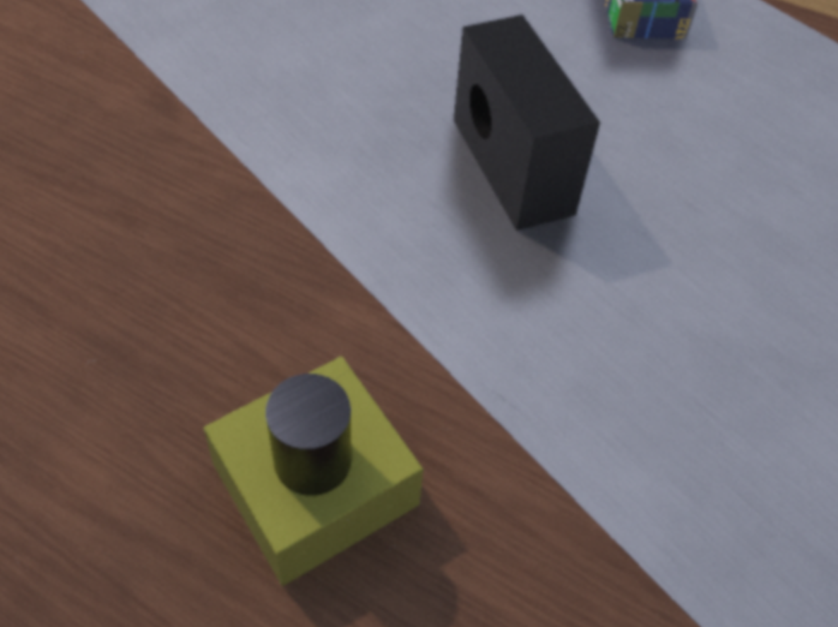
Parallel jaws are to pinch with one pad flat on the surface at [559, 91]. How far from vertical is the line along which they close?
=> Roughly 0°
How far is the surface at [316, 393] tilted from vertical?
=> Roughly 90°
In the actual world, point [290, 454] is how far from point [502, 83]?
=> Roughly 216 mm
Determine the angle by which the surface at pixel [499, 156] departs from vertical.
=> Roughly 0°
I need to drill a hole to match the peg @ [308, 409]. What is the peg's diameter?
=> Roughly 30 mm
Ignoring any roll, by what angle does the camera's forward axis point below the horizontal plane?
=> Roughly 54°
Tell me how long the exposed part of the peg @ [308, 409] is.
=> Roughly 37 mm
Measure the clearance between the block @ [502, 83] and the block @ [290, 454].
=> Roughly 129 mm
